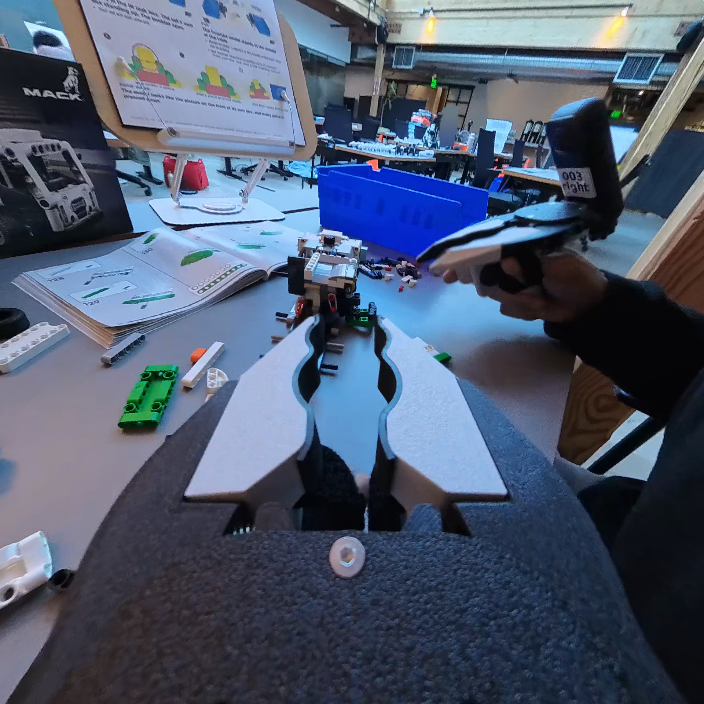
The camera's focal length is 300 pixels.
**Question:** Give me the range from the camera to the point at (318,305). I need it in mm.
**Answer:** 315 millimeters

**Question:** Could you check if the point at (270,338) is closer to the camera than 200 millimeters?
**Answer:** no

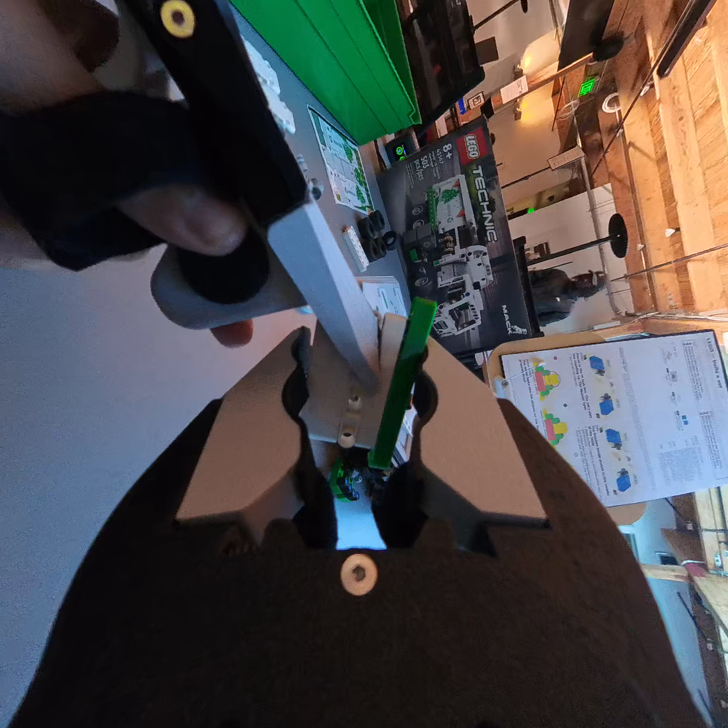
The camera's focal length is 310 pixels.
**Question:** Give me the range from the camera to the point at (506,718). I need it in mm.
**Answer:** 37 millimeters

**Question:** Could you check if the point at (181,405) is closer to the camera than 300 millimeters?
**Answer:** yes

